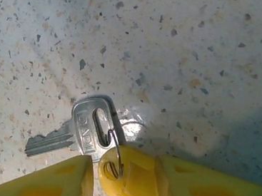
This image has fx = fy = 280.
1. Question for the scene: gripper goes 6 cm ahead in its facing direction — is the key near (84, 130) still beyond it?
Nope
2. Which way is the key near (84, 130) from the fingertips, left or right, and how far?
1.6 cm left
